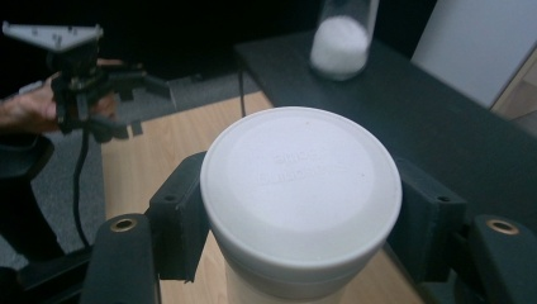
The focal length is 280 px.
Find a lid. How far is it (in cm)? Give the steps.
Location: (300, 184)
Endpoints: (213, 231), (397, 169)
Size in the image = sqrt((397 - 213)**2 + (231 - 169)**2) = 194 px
True size ~ 6.2 cm
Distance from the camera = focal length * true size / size in the image = 280 * 6.2 / 194 = 8.9 cm
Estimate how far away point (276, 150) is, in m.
0.10
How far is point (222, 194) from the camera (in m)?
0.08
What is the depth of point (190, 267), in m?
0.09
